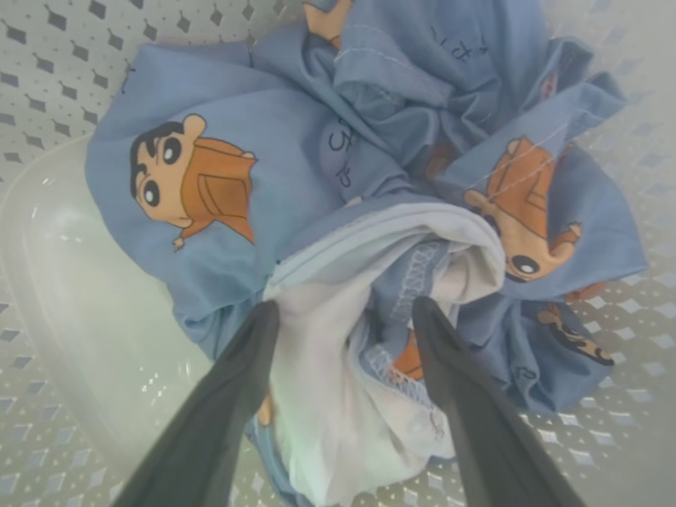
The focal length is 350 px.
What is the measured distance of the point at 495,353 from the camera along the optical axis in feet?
0.44

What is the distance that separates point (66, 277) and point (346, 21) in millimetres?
170

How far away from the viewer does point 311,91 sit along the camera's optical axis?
120 mm

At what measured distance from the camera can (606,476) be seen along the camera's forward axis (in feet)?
0.36

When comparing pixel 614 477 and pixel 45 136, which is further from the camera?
pixel 45 136

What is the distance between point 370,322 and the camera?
0.349 feet

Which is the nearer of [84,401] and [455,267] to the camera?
[455,267]

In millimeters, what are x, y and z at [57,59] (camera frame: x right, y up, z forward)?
(-94, 65, 118)

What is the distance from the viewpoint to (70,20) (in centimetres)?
10.8

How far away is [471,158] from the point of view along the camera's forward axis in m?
0.11

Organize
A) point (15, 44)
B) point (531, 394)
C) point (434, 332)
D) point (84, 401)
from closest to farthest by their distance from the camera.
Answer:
point (434, 332), point (15, 44), point (531, 394), point (84, 401)

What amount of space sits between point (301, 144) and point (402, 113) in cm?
3.6

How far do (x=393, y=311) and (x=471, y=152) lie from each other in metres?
0.06

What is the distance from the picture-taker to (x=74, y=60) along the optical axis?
12.1 centimetres

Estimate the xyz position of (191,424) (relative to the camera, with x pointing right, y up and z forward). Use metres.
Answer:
(-0.028, -0.033, 0.064)

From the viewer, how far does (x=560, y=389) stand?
0.437 ft

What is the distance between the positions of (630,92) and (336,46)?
4.41 inches

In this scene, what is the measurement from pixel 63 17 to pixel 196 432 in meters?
0.13

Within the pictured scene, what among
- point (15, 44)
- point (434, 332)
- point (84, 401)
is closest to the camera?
point (434, 332)

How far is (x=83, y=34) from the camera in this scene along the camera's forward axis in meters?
0.11

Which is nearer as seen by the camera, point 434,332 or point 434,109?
point 434,332

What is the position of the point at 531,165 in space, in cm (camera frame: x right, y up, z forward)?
(6.0, 2.7, 10.3)

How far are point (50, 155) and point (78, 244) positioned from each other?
0.140 ft
